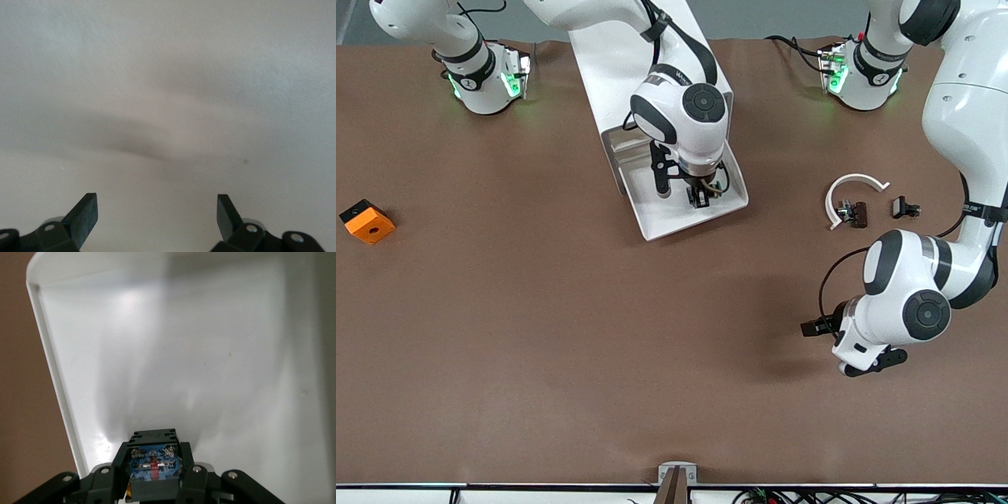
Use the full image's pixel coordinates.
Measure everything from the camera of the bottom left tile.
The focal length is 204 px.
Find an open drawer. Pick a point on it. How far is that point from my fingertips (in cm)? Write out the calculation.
Where the fingertips would meet: at (155, 452), depth ≈ 16.4 cm
Open drawer: at (173, 340), depth ≈ 17.7 cm
Forward = object depth − fingertip depth = 17.7 − 16.4 = 1.3 cm
Right of the fingertips ≈ 1.5 cm
Down from the fingertips ≈ -9.3 cm
Total distance = √(forward² + right² + down²) = √(1.3² + 1.5² + (-9.3)²) = 9.5 cm
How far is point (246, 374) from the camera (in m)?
0.181
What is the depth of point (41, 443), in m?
0.244
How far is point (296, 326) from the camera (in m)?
0.174
